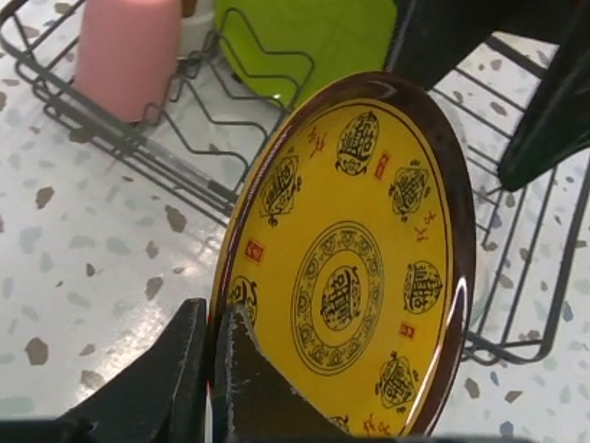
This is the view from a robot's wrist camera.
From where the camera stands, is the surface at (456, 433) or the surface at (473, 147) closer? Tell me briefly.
Should be the surface at (456, 433).
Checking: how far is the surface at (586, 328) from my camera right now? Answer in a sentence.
Its depth is about 532 millimeters.
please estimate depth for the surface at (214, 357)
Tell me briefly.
Roughly 117 millimeters from the viewpoint.
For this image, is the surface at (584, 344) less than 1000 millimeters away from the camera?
Yes
